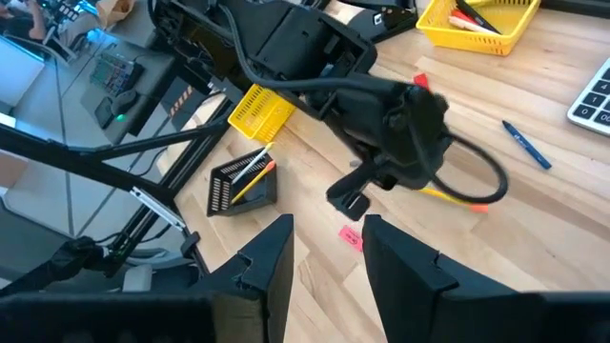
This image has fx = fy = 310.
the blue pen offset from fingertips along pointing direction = 31.4 cm
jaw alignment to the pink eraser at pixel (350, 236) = Right 6.6 cm; down 21.4 cm
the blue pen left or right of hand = Right
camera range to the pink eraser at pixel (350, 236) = 49.8 cm
